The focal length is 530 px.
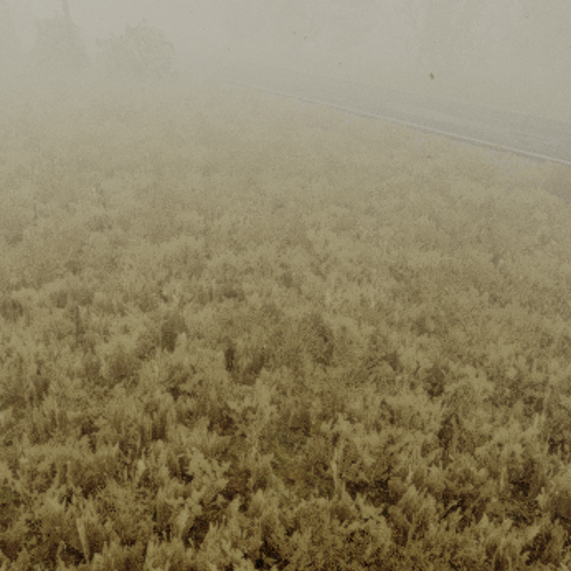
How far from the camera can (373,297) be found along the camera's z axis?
23.8 ft

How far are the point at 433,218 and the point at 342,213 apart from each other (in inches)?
73.8

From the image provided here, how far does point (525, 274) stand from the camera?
797cm

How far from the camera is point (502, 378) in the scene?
627 cm

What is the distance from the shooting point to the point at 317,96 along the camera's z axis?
73.2 ft

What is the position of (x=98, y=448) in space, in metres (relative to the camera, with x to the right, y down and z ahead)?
(-1.53, 1.29, 4.34)

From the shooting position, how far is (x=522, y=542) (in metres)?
4.44

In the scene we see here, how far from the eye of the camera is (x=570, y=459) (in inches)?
223

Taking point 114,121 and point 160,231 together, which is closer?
point 160,231

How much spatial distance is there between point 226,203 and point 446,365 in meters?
4.97

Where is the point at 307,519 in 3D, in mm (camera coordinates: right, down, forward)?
(117, 1624, 4175)

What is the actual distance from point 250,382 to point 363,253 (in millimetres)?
3147

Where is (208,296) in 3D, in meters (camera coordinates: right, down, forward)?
(-1.04, 0.12, 7.02)

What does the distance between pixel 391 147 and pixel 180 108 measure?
7236 millimetres

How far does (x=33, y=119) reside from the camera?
13.2m

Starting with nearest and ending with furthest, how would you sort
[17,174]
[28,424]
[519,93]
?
[28,424] → [17,174] → [519,93]

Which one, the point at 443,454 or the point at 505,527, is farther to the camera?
the point at 443,454

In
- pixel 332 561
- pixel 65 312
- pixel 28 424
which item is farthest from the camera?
pixel 65 312

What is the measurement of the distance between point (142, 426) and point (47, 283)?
290 cm

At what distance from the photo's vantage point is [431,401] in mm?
5718

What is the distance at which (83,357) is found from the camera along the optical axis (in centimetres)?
577

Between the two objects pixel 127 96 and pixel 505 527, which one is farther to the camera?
pixel 127 96

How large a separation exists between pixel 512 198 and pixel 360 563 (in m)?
9.10
